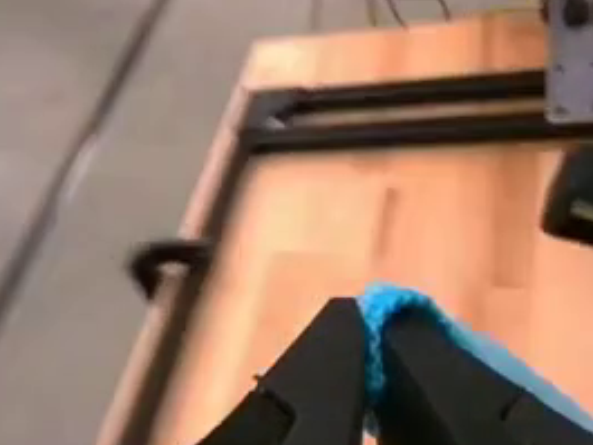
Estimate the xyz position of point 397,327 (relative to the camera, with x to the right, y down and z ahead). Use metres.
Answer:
(0.013, 0.014, 0.094)

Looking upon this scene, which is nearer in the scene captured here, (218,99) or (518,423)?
(518,423)

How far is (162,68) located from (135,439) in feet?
6.989

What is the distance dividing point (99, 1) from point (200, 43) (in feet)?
2.296

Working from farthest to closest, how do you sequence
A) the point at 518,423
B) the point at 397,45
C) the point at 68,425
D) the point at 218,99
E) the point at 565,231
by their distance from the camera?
1. the point at 218,99
2. the point at 68,425
3. the point at 397,45
4. the point at 565,231
5. the point at 518,423

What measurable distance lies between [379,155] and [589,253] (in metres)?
0.210

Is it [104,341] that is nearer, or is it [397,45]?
[397,45]

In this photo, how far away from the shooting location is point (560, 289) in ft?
1.718

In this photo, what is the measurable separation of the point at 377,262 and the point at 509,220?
110 millimetres

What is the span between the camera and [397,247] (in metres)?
0.594

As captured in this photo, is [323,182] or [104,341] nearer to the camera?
[323,182]

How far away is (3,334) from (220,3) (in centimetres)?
142.9

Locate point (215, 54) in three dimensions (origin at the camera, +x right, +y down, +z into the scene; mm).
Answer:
(-277, -578, 2482)

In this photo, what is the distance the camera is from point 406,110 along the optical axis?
0.683 metres

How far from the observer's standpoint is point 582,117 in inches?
23.15

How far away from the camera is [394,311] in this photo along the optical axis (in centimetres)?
9.9

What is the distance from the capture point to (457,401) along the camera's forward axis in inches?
2.83

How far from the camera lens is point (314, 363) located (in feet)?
0.268

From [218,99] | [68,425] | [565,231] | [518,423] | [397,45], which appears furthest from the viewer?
[218,99]

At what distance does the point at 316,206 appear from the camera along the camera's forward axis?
2.129 ft

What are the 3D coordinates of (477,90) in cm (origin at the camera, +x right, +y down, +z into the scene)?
(16.4, -12.0, 65.3)

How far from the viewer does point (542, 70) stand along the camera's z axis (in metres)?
0.640

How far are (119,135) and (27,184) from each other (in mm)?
334
